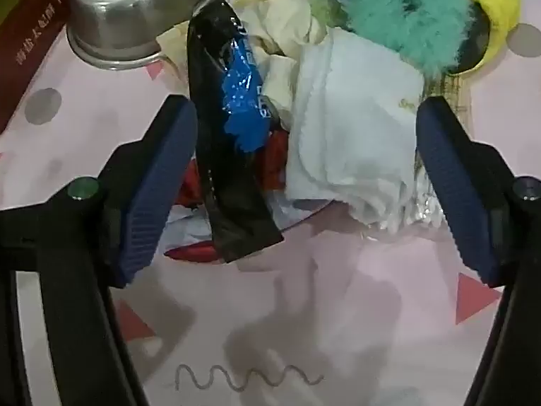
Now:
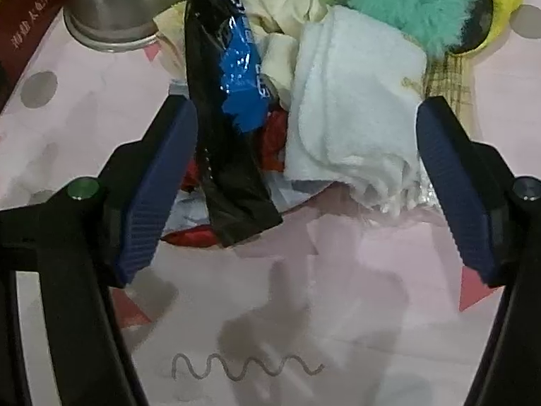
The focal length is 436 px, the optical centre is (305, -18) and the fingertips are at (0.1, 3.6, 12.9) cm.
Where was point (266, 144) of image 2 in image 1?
[267, 164]
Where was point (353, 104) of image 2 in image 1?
[352, 125]
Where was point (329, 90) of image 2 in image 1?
[328, 111]
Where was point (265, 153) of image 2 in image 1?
[266, 173]
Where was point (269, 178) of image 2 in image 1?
[270, 197]
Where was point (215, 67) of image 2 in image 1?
[216, 88]
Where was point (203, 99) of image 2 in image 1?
[205, 120]
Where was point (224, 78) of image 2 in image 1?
[226, 99]
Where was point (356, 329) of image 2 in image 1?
[355, 339]
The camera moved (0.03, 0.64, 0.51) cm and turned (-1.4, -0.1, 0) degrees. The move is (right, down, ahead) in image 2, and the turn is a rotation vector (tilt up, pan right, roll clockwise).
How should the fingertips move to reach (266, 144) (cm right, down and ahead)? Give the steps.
Same point in image 1: (267, 164)
Lens distortion: too large to triangulate
Depth ≈ 19.4 cm
Right of the camera ≈ -1.8 cm
Down from the camera ≈ 7.6 cm
Offset = (right, down, depth) − fingertips = (-1.8, 7.6, 19.4) − (0.1, 3.6, 12.9) = (-1.9, 4.0, 6.5) cm
Would closing now pinch that exact spot? no
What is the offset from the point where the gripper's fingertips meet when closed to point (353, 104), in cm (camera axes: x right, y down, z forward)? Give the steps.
Same point in image 1: (352, 125)
Lens distortion: too large to triangulate
Depth ≈ 17.4 cm
Right of the camera ≈ 2.0 cm
Down from the camera ≈ 5.0 cm
Offset = (right, down, depth) − fingertips = (2.0, 5.0, 17.4) − (0.1, 3.6, 12.9) = (1.9, 1.4, 4.5) cm
Would closing now pinch that exact spot? no
